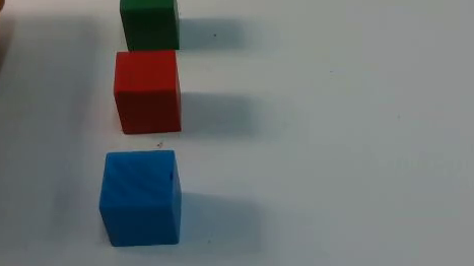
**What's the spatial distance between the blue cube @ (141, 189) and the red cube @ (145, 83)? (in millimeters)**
110 mm

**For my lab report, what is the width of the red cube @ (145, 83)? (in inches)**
2.0 in

